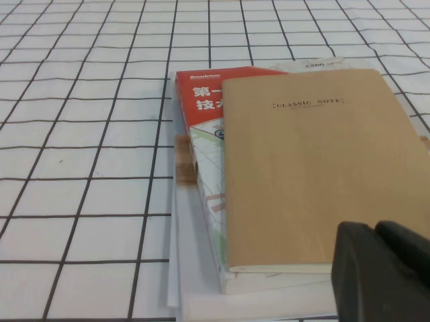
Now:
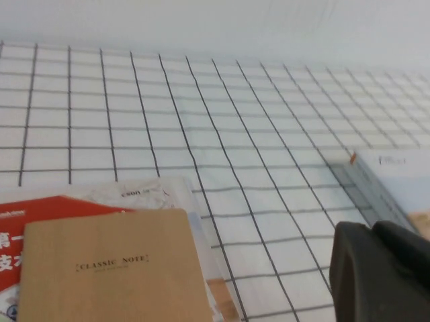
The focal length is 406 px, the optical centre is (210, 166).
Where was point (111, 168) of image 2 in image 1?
[289, 58]
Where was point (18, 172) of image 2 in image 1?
[207, 61]
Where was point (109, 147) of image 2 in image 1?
[285, 45]
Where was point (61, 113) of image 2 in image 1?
[238, 24]
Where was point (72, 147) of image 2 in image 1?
[250, 46]
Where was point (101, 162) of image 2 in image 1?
[279, 54]
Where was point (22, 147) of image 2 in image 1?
[208, 47]
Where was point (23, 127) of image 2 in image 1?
[207, 34]
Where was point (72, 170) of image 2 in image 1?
[254, 59]
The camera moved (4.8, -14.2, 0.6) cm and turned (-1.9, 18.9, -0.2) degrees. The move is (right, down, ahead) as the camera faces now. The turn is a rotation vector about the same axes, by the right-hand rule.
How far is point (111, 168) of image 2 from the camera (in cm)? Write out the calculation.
Same point in image 1: (289, 58)
Lens distortion: small
Corrected for the turn = (289, 58) rotated by (1.9, -18.9, 0.2) degrees = (154, 44)
Shift in y = 44 - 168 = -124 px
Pixels from centre = 44 - 166 = -122 px
Depth = (focal length * move down - pixels from centre * move ahead) / shift = (406 * (-14.2) - (-122) * 0.6) / (-124) = (-5765.2 - (-73.2)) / (-124) = -5692 / (-124) = 45.9 cm
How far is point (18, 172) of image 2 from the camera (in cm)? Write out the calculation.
Same point in image 1: (207, 61)
Lens distortion: small
Corrected for the turn = (207, 61) rotated by (1.9, -18.9, 0.2) degrees = (67, 39)
Shift in y = 39 - 172 = -133 px
Pixels from centre = 39 - 166 = -127 px
Depth = (focal length * move down - pixels from centre * move ahead) / shift = (406 * (-14.2) - (-127) * 0.6) / (-133) = (-5765.2 - (-76.2)) / (-133) = -5689 / (-133) = 42.8 cm
